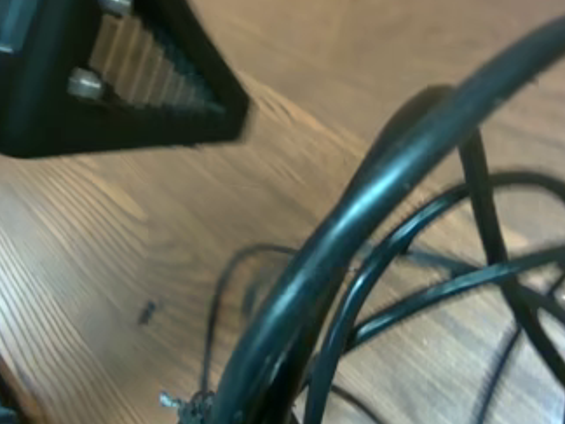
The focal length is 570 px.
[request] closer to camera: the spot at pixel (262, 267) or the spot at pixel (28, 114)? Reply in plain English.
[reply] The spot at pixel (28, 114) is closer.
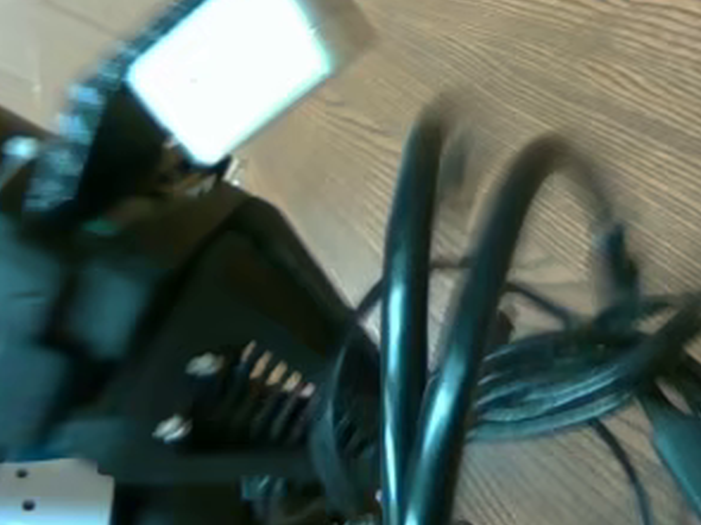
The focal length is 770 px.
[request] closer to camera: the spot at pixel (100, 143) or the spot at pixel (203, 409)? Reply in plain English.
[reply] The spot at pixel (100, 143) is closer.
